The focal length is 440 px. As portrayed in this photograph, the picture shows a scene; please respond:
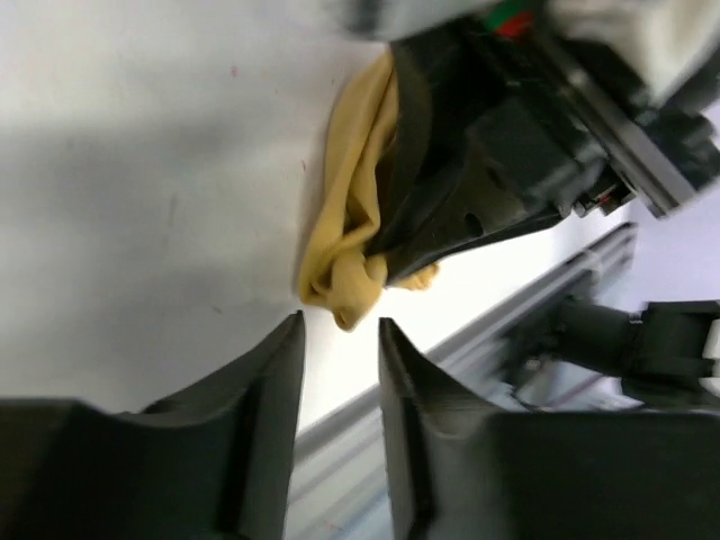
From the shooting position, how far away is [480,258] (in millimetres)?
304

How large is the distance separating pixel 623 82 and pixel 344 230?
0.384 ft

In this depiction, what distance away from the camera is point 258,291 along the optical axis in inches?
6.79

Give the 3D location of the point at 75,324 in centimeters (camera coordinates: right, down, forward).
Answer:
(-8.2, 1.5, 12.7)

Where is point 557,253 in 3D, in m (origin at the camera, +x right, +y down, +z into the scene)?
(0.192, -0.018, 0.422)

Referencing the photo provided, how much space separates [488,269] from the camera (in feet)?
1.046

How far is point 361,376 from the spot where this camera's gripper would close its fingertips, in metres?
0.093

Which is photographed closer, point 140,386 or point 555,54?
point 555,54

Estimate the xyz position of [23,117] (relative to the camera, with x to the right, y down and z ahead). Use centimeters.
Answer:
(-8.3, -3.8, 10.8)

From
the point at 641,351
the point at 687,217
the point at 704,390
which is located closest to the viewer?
the point at 704,390

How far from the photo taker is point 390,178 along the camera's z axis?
0.548 ft

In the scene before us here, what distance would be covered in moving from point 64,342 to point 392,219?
0.112 m

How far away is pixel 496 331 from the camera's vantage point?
35.1 centimetres

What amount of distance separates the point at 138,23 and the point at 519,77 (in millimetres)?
105

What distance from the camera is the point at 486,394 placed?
362 mm

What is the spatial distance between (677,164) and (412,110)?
0.063m

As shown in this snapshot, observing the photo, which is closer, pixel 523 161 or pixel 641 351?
pixel 523 161

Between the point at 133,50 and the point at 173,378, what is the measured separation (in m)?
0.104

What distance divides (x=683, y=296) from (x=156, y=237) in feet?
2.277

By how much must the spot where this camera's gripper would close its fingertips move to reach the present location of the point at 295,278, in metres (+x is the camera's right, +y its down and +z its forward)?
(-0.020, -0.015, 0.035)

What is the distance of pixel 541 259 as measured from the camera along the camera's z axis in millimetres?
392

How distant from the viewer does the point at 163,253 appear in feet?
0.464

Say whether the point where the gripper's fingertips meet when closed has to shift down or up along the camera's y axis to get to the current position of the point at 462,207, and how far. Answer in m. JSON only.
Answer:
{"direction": "up", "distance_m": 0.036}

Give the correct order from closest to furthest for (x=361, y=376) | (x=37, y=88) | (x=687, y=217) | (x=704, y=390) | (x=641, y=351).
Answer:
(x=37, y=88), (x=361, y=376), (x=704, y=390), (x=641, y=351), (x=687, y=217)

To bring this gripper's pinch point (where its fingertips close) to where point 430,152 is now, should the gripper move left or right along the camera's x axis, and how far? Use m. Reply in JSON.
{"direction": "right", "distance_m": 0.027}

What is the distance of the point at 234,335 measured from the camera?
0.169m

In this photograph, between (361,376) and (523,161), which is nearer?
(523,161)
